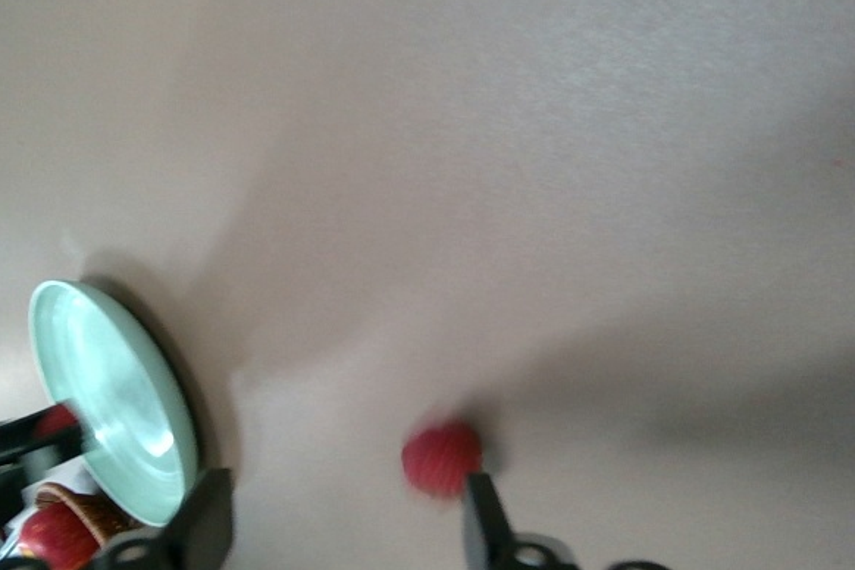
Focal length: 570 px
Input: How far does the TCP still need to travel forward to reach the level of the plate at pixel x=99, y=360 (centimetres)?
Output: 26.3
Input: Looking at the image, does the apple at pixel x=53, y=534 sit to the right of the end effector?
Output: no
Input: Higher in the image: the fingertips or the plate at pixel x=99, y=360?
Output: the plate at pixel x=99, y=360
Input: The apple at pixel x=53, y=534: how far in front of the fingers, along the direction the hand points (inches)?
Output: 11.9
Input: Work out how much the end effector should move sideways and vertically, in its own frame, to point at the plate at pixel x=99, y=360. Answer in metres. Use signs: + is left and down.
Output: [0.205, 0.024]
